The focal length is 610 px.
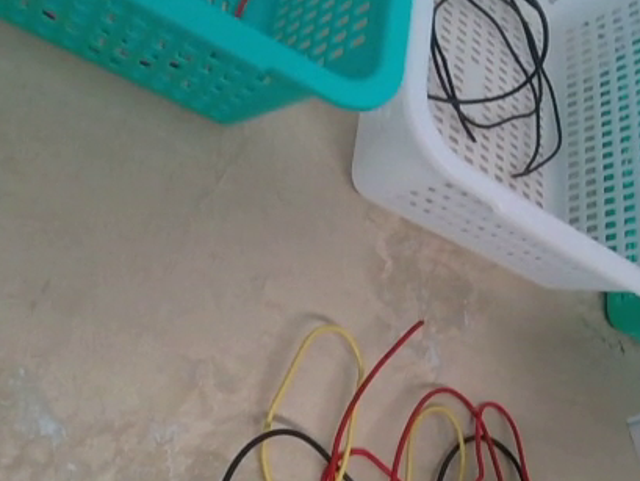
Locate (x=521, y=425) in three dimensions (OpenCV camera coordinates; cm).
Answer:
(13.8, 12.6, 40.1)

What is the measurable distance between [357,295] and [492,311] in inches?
4.54

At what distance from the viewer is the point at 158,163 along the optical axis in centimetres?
31.6

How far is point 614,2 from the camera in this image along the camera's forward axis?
53.0cm

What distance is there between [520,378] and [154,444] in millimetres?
257

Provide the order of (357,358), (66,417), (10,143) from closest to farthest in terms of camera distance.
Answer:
(66,417)
(10,143)
(357,358)

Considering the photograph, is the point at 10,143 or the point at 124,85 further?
the point at 124,85

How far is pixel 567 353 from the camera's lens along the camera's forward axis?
1.475ft

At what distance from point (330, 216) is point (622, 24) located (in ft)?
1.113

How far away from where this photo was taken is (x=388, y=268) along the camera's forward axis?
14.90 inches

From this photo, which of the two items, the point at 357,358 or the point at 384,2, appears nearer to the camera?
the point at 384,2

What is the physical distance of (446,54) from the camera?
0.467 metres

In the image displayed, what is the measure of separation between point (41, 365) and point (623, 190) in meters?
0.404

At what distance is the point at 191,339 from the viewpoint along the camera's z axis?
11.66 inches

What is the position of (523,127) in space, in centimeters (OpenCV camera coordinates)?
(16.5, -9.1, 49.2)

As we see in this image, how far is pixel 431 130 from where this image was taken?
0.274 meters

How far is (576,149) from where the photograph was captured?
0.494 m
